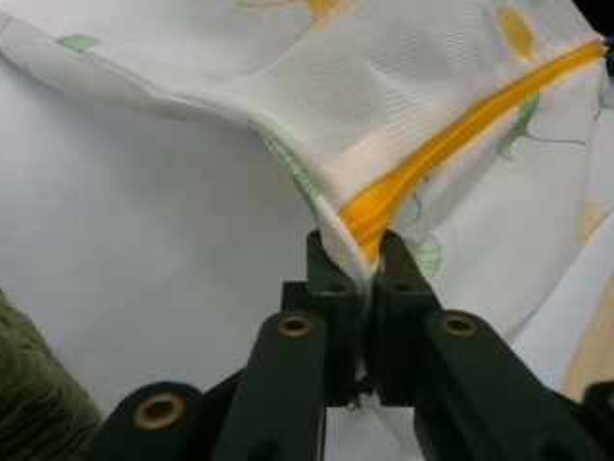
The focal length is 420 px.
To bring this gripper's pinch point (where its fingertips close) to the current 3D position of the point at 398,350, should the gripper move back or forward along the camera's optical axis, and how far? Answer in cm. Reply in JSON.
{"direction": "back", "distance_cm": 3.5}

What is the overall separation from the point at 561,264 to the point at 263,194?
158mm

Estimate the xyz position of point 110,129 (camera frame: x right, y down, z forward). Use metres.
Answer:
(-0.088, -0.045, 0.189)

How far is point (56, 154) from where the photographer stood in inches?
6.86

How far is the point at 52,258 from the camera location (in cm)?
15.0

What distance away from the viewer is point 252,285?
164 millimetres

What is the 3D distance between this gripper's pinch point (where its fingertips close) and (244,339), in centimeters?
6.1

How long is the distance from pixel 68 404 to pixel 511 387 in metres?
0.095

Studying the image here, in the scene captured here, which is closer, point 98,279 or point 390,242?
point 390,242

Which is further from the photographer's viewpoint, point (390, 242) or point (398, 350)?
point (390, 242)

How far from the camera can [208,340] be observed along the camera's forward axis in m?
0.148

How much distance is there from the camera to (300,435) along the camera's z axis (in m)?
0.050

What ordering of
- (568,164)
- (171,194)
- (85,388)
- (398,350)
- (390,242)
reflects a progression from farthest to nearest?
(568,164) → (171,194) → (85,388) → (390,242) → (398,350)

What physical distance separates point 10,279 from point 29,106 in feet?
0.279

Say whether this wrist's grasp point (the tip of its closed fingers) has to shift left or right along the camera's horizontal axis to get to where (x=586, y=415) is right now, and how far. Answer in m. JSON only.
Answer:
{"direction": "right", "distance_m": 0.025}

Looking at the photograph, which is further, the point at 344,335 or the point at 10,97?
the point at 10,97

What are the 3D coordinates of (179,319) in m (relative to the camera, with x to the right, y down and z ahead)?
(-0.046, 0.032, 0.150)

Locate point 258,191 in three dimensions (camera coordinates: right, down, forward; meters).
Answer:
(-0.022, -0.018, 0.191)

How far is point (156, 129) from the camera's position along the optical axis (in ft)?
0.642

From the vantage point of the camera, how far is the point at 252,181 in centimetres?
19.3

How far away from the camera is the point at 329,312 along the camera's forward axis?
0.080 metres

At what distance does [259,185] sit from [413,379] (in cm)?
13.2

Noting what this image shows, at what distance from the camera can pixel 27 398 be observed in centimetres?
7.8

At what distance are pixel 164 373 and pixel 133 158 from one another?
0.311ft

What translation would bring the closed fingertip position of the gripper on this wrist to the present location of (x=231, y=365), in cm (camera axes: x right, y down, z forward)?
(-3.9, 4.0, 3.3)

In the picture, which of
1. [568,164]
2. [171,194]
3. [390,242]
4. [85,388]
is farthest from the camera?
[568,164]
